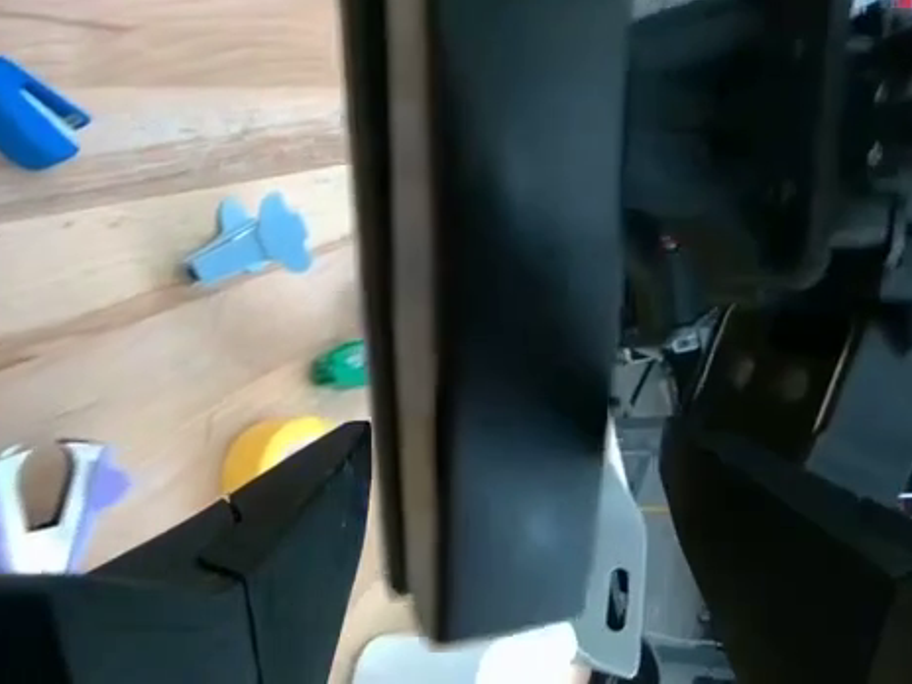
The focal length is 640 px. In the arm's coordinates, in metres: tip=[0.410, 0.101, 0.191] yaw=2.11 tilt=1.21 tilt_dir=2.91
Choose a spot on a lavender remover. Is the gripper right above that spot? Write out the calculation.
Lavender remover: pixel (42, 549)
Spot straight below the gripper: (515, 442)
Gap right in the image ≈ 0.025 m, ignoring height (the point only appears left of the landing spot because of the viewpoint)
Gap up in the image ≈ -0.013 m
Image right, in the arm's axes = (cos(yaw), sin(yaw)) = (cos(2.11), sin(2.11)) = (-0.513, 0.858)
Image up, in the arm's axes = (-sin(yaw), cos(yaw)) = (-0.858, -0.513)
Move = gap right * image right + gap up * image up = 0.025 * (-0.513, 0.858) + (-0.013) * (-0.858, -0.513) = (-0.002, 0.028) m
Target = tip + move = (0.410, 0.101) + (-0.002, 0.028) = (0.408, 0.129) m
Length of the move = sqrt((-0.002)^2 + 0.028^2) = 0.028 m
Lined up (within 0.02 m)? 0.028 >= 0.02, so no
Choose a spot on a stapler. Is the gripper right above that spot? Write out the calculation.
Stapler: pixel (490, 272)
Spot straight below the gripper: (515, 442)
Gap right in the image ≈ -0.024 m
Gap up in the image ≈ 0.020 m
Image right, in the arm's axes = (cos(yaw), sin(yaw)) = (cos(2.11), sin(2.11)) = (-0.513, 0.858)
Image up, in the arm's axes = (-sin(yaw), cos(yaw)) = (-0.858, -0.513)
Move = gap right * image right + gap up * image up = -0.024 * (-0.513, 0.858) + 0.020 * (-0.858, -0.513) = (-0.005, -0.031) m
Target = tip + move = (0.410, 0.101) + (-0.005, -0.031) = (0.405, 0.070) m
Length of the move = sqrt((-0.005)^2 + (-0.031)^2) = 0.031 m
Lined up (within 0.02 m)? 0.031 >= 0.02, so no
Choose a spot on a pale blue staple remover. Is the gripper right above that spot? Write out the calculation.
Pale blue staple remover: pixel (250, 240)
Spot straight below the gripper: (515, 442)
Gap right in the image ≈ 0.069 m, ignoring height (the point only appears left of the landing spot because of the viewpoint)
Gap up in the image ≈ 0.116 m
Image right, in the arm's axes = (cos(yaw), sin(yaw)) = (cos(2.11), sin(2.11)) = (-0.513, 0.858)
Image up, in the arm's axes = (-sin(yaw), cos(yaw)) = (-0.858, -0.513)
Move = gap right * image right + gap up * image up = 0.069 * (-0.513, 0.858) + 0.116 * (-0.858, -0.513) = (-0.135, 0.000) m
Target = tip + move = (0.410, 0.101) + (-0.135, 0.000) = (0.275, 0.101) m
Length of the move = sqrt((-0.135)^2 + 0.000^2) = 0.135 m
Lined up (within 0.02 m)? 0.135 >= 0.02, so no
